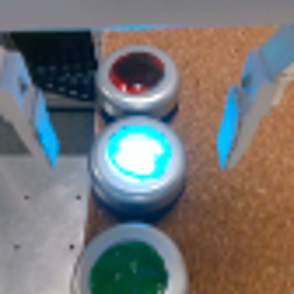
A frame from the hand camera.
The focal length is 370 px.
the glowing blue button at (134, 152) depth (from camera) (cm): 25
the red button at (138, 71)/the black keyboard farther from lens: black keyboard
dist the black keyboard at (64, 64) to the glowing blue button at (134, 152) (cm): 158
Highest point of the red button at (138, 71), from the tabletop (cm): 4
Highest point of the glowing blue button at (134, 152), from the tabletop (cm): 4
